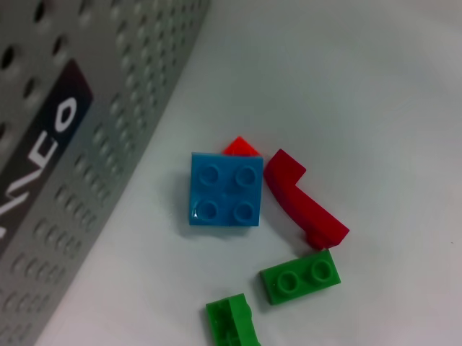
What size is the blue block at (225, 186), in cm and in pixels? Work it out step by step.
Actual span ≈ 3.0 cm
Edges: (223, 225), (227, 155)
Span in the image = √((227 - 223)² + (225 - 155)²) = 70 px
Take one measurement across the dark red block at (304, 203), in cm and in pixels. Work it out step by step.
Actual span ≈ 4.7 cm
Edges: (272, 158), (334, 245)
Span in the image = √((334 - 272)² + (245 - 158)²) = 107 px
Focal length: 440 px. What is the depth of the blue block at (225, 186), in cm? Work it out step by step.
Distance = focal length × actual span / span in the image = 440 × 3.0 / 70 = 18.9 cm
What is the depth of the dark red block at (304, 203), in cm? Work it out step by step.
Distance = focal length × actual span / span in the image = 440 × 4.7 / 107 = 19.3 cm
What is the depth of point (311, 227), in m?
0.19
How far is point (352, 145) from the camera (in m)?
0.22
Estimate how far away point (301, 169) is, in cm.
19.7
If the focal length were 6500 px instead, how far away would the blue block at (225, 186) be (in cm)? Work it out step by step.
Distance = focal length × actual span / span in the image = 6500 × 3.0 / 70 = 278.6 cm
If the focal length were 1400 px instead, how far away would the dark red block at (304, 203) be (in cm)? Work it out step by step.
Distance = focal length × actual span / span in the image = 1400 × 4.7 / 107 = 61.5 cm
